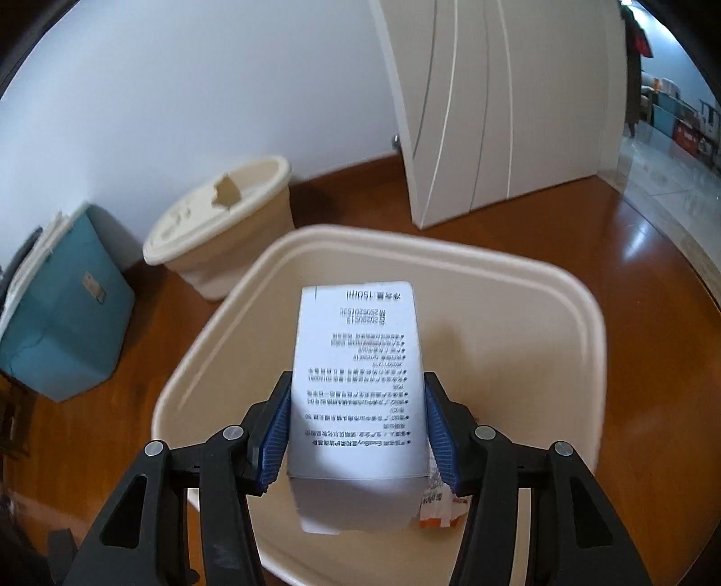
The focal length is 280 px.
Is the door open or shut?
The door is open, with another room visible beyond it.
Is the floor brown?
Yes, the floor around the bins is a shiny reddish brown.
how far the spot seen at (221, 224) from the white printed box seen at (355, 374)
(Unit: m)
0.409m
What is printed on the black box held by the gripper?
The box in the gripper is white, not black, and has small lines of dark text and a 150ml marking.
